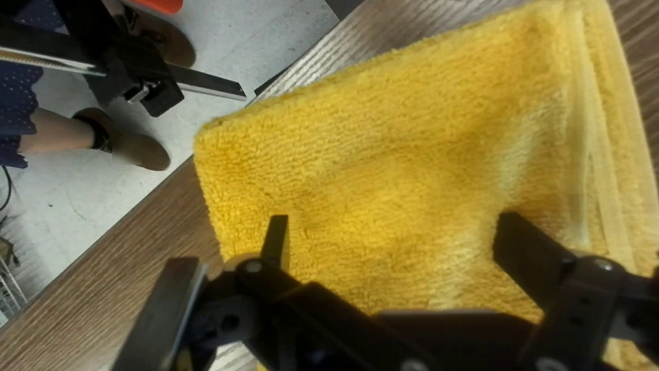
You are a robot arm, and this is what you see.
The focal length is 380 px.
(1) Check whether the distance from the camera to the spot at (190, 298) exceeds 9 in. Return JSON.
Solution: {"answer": false}
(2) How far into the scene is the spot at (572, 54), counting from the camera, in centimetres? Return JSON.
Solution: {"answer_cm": 13.9}
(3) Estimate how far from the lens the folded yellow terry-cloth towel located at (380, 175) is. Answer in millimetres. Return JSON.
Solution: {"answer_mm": 161}
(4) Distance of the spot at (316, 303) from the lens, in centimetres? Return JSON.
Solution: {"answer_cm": 9.1}
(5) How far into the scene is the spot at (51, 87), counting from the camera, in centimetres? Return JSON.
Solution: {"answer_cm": 99.6}
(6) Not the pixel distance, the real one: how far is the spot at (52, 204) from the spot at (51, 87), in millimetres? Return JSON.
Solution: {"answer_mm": 328}
